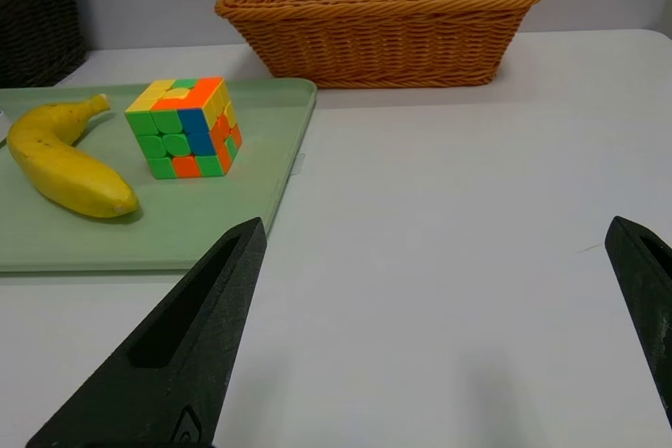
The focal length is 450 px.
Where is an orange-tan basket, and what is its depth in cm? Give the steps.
Location: (378, 42)
Edge pixels: (249, 44), (509, 44)
Size in pixels = 509 - 249 = 260 px
Actual size ≈ 24.3 cm
Depth = focal length × actual size / size in pixels = 450 × 24.3 / 260 = 42.1 cm
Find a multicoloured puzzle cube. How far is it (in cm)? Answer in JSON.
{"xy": [183, 127], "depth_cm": 30.8}
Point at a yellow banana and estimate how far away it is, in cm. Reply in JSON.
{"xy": [61, 168], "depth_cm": 29.2}
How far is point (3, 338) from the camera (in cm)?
23.2
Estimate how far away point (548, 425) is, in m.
0.19
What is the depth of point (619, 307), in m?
0.23
